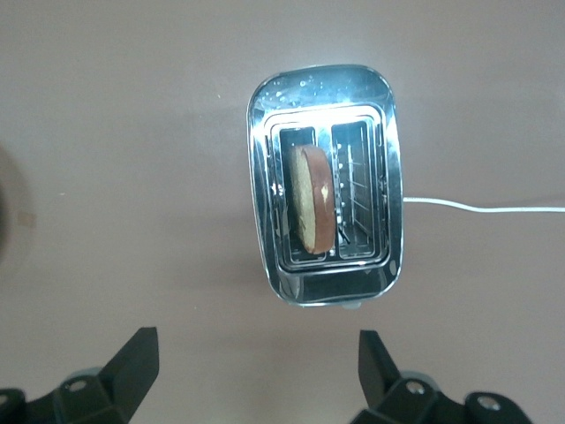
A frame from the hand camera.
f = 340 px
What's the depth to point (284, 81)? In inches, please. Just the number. 13.3
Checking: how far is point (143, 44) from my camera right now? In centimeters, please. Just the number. 50.0
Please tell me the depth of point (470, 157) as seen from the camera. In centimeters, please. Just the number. 52.7
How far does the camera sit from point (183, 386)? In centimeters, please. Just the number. 59.4
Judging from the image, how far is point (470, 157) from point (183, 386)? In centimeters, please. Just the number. 61.1
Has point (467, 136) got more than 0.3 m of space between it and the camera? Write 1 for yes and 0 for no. 1
